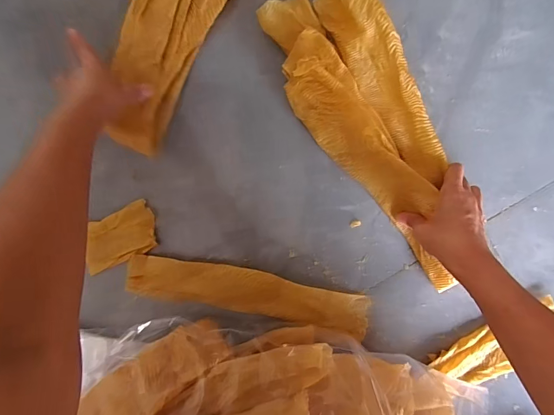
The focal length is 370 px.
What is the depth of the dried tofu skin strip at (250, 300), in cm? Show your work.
Endpoints: (127, 267), (368, 318)
Actual size ≈ 32.7 cm
Size in the image = √((368 − 127)² + (318 − 267)²) = 246 px
Distance from the camera = focal length × actual size / size in the image = 370 × 32.7 / 246 = 49.2 cm
